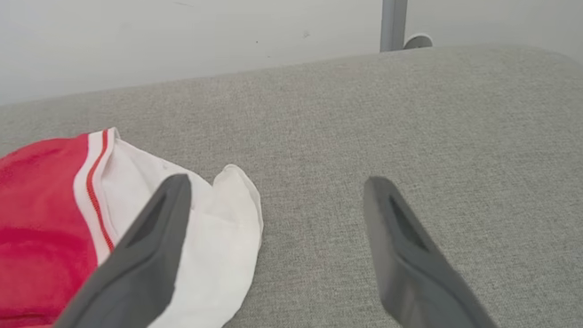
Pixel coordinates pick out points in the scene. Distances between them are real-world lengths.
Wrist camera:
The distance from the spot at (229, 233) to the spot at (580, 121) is 262 millimeters.
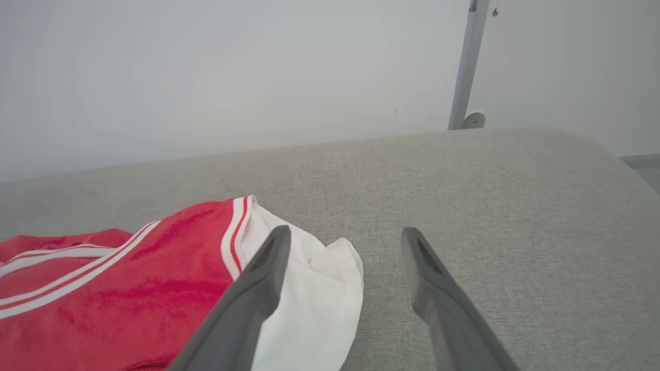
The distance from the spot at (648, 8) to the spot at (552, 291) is 593 millimeters.
